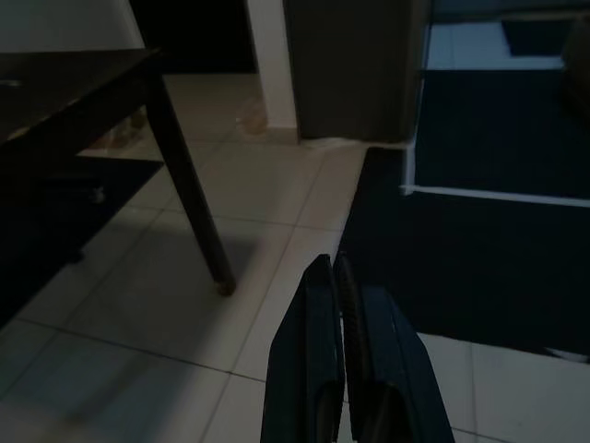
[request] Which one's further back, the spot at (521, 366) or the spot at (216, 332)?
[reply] The spot at (216, 332) is the farther one.
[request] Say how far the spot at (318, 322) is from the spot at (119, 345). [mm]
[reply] They're about 1091 mm apart.
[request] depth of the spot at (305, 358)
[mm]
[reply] Estimated at 71 mm.
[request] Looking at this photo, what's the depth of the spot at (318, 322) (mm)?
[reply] It's 78 mm away.
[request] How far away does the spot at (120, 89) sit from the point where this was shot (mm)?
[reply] About 637 mm from the camera.
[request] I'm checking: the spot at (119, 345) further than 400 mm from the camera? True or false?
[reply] true
